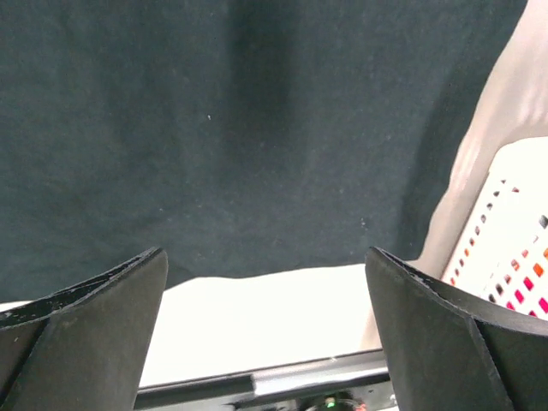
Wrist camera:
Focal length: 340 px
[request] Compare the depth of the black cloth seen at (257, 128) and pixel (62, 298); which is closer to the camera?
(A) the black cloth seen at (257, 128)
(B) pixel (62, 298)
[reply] (B)
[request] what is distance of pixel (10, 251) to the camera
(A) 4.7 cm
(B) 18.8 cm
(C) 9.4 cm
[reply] (B)
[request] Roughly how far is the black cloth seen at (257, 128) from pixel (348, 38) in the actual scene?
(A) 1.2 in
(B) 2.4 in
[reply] (B)
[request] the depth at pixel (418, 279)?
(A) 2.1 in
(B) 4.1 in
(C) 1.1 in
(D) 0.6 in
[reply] (B)
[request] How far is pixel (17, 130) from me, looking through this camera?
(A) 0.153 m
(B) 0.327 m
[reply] (A)
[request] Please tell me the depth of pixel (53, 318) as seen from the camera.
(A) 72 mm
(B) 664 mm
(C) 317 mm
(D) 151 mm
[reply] (A)
